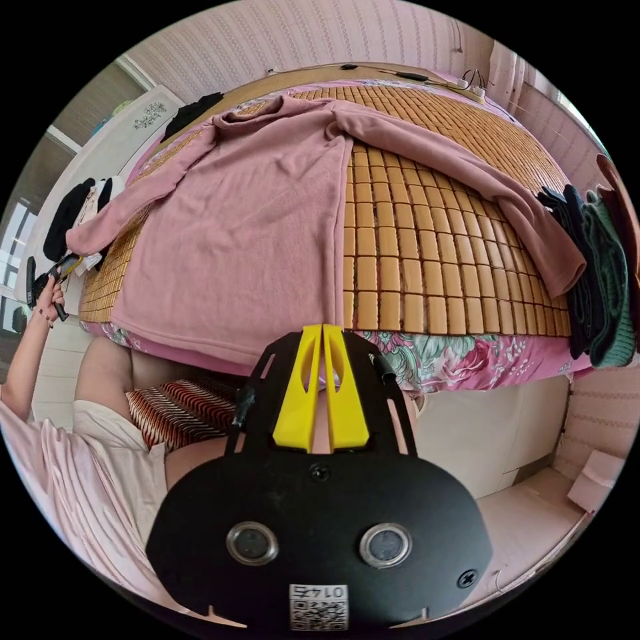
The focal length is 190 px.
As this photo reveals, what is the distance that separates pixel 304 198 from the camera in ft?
0.691

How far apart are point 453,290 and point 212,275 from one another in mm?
310

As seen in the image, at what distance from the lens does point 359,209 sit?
21.5cm

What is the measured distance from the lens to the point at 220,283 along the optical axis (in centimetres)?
22.5

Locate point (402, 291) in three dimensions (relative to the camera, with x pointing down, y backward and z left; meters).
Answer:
(-0.040, -0.194, -0.089)

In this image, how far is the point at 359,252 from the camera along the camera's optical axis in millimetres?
207

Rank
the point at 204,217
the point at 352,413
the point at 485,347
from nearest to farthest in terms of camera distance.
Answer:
the point at 352,413 < the point at 485,347 < the point at 204,217

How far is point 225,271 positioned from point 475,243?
1.105 ft

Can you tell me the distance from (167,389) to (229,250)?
1.259 feet

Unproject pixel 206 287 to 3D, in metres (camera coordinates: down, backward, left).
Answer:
(-0.056, -0.229, 0.161)

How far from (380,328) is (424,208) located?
17.7 centimetres

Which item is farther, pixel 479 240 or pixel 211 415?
pixel 211 415

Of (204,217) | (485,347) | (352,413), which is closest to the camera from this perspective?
(352,413)

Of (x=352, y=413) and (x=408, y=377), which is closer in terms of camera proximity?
(x=352, y=413)

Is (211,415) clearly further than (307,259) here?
Yes

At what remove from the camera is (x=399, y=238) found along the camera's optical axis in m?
0.202

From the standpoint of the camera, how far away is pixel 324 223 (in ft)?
0.658

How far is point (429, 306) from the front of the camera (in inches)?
7.32

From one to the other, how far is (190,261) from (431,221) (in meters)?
0.357

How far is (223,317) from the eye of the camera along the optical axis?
0.218 m

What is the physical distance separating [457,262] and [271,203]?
0.844ft

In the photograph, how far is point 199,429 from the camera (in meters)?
0.277

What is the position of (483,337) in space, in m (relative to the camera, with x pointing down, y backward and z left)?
(0.011, -0.172, -0.191)
